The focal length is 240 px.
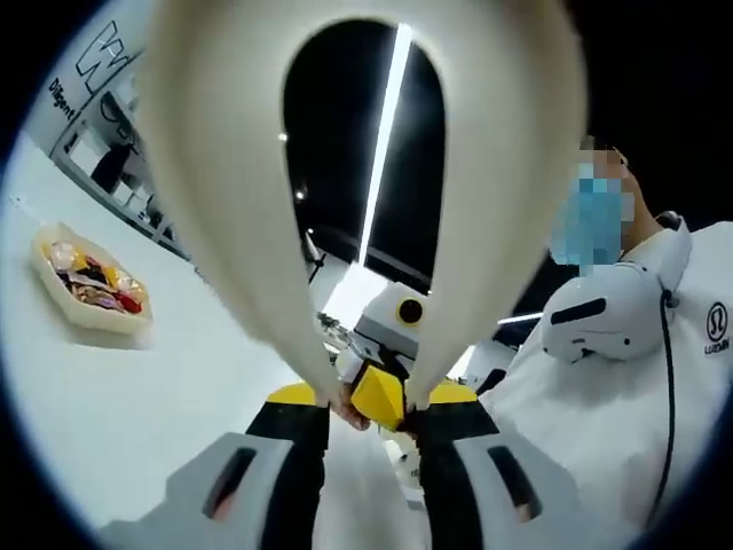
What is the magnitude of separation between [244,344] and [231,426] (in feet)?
1.148

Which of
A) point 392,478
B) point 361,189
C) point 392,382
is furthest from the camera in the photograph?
point 361,189

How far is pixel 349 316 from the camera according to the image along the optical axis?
493.6cm

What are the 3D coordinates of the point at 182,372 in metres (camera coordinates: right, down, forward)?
(-0.210, 0.109, 0.190)

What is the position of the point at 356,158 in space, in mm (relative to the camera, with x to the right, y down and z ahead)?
(-203, -1551, 2966)

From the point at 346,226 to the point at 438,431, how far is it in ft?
14.965

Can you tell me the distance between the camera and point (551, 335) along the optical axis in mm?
212

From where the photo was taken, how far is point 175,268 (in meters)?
0.717

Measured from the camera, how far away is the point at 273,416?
2.72 inches

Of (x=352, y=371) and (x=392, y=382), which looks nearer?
(x=392, y=382)

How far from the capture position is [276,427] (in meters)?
0.063

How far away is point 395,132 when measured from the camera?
234.8cm

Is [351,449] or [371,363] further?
[351,449]

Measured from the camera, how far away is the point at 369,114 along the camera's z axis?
227.1cm

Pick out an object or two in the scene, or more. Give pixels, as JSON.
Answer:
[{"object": "white table", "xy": [173, 377]}]

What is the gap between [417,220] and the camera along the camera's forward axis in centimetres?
352.7

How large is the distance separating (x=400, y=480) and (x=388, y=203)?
3.533m

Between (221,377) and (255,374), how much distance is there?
0.101 m
